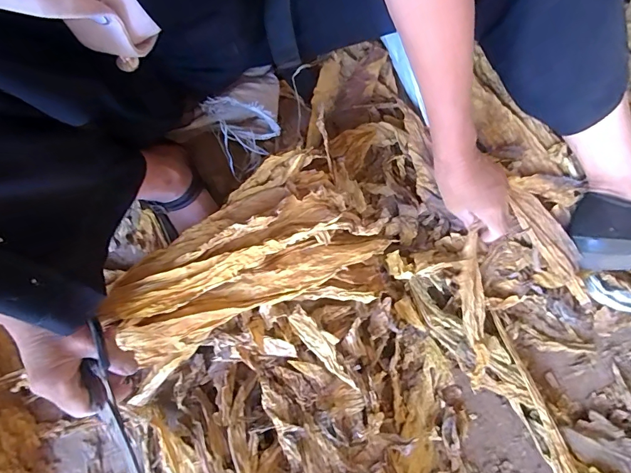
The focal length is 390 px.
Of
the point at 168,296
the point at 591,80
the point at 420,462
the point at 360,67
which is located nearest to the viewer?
the point at 168,296

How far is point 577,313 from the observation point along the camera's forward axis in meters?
0.508

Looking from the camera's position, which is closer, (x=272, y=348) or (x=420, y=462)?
(x=272, y=348)

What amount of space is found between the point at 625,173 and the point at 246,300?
48.1 cm

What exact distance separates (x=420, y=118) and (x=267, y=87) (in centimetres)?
21.6

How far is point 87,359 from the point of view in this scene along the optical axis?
362mm

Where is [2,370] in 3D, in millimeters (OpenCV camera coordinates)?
(-395, 169, 494)

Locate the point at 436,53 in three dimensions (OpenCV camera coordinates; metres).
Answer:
(0.108, -0.163, 0.346)

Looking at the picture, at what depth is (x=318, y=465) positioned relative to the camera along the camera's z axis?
16.78 inches

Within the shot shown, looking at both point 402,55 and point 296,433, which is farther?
point 402,55

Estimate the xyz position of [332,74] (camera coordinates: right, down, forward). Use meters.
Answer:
(0.025, -0.237, 0.569)

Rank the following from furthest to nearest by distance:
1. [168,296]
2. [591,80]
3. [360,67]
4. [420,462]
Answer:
[360,67], [420,462], [591,80], [168,296]

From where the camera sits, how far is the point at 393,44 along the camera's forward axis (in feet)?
1.753

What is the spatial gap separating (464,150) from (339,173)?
0.143 meters

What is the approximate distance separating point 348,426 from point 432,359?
14.7cm

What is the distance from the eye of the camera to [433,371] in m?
0.508

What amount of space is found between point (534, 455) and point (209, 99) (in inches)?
24.58

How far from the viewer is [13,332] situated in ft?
1.157

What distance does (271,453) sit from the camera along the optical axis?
426 millimetres

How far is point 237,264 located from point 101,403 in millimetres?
174

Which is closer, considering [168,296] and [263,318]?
[168,296]

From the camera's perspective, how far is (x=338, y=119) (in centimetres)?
55.8

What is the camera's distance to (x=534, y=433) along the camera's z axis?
492 millimetres
